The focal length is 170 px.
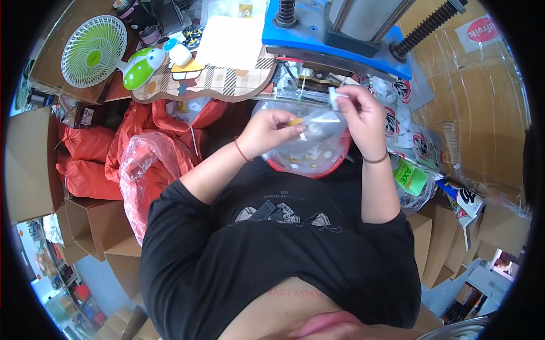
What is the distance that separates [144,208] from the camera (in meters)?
0.41

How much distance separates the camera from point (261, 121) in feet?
0.98

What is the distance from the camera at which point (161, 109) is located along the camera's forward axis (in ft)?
1.73

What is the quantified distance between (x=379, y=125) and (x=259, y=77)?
0.32 metres

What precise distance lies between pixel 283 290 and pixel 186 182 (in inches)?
10.46

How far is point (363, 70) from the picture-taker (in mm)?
252

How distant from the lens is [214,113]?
0.56 meters

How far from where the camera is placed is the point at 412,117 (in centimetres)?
30.5

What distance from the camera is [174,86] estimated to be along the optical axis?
0.41 m

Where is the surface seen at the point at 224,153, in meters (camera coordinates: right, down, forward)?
(-0.090, -0.030, 0.319)

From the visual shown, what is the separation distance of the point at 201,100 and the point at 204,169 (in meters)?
0.38

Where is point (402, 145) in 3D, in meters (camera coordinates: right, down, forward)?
(0.360, -0.067, 0.381)

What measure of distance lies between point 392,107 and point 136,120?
3.128 ft

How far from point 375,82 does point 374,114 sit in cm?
24.6

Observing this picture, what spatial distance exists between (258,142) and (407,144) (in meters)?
0.41

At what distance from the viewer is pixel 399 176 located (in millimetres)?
438

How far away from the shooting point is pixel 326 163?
0.64 m

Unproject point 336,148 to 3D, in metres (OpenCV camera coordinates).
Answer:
(0.228, -0.072, 0.586)
